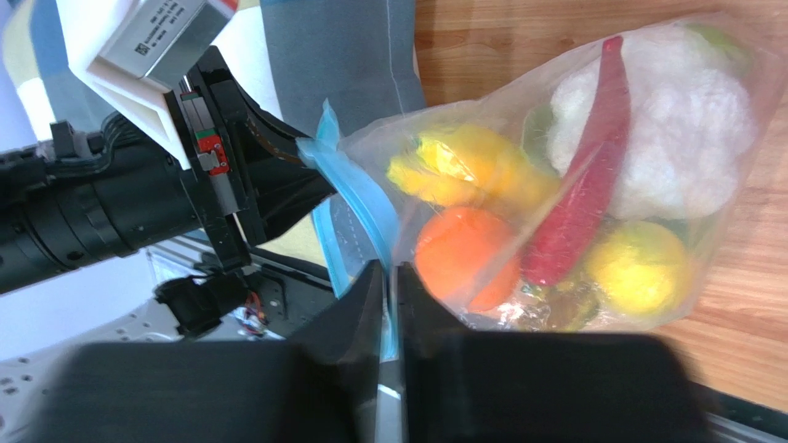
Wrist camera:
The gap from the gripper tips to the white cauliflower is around twenty-five centimetres.
